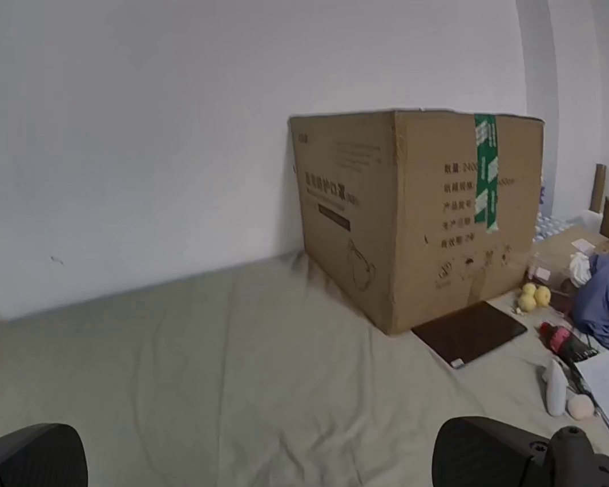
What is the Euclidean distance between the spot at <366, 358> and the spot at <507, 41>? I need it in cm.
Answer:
They're about 179.7 centimeters apart.
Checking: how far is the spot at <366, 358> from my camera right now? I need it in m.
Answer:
Looks like 0.670 meters.
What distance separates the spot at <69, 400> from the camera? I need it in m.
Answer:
0.541 meters, roughly.
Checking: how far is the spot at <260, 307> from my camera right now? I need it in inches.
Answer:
Roughly 35.2 inches from the viewpoint.
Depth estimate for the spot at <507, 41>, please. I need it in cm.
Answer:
Looks like 133.8 centimeters.
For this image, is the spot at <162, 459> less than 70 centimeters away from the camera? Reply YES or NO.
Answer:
YES
